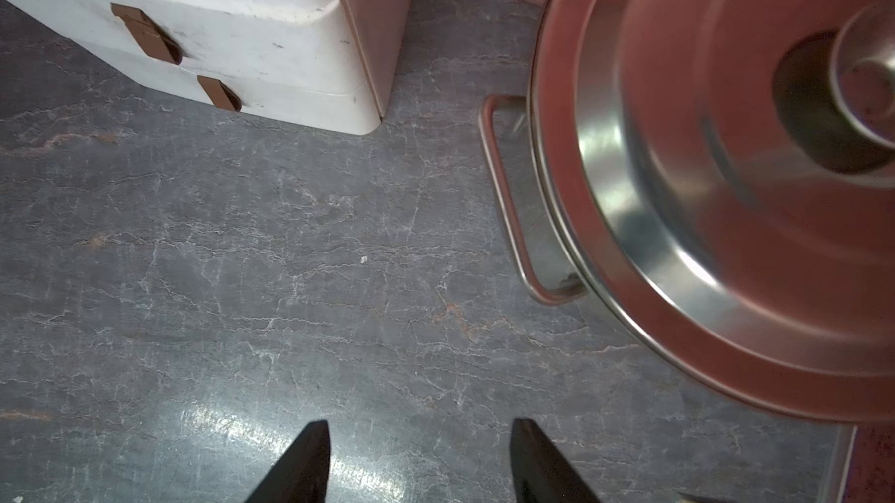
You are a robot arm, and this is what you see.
I'm aiming for the lid at [719, 242]: left or right from here? Format: JSON
Answer:
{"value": "right"}
If I'm looking through this camera, how far away is the lid at [719, 242], in m? Format: JSON
Answer:
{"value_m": 0.143}
you need to point at the lid at [719, 242] - up or down in your camera picture? Format: JSON
Answer:
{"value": "up"}
